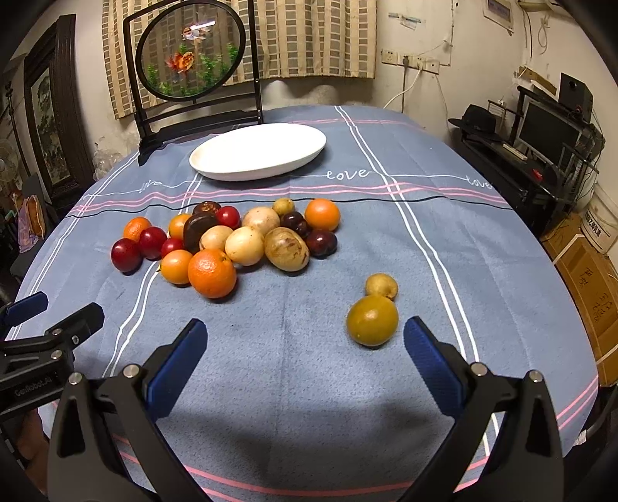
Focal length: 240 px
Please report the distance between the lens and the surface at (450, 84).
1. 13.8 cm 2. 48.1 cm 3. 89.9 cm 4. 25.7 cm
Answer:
3
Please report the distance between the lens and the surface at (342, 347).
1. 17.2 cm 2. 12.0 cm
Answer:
1
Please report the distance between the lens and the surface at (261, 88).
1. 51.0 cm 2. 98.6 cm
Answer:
2
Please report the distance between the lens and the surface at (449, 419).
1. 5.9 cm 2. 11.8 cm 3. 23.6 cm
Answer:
2
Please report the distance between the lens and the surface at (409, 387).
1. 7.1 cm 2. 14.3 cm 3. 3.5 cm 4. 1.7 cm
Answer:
2
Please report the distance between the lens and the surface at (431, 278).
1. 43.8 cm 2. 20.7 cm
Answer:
2
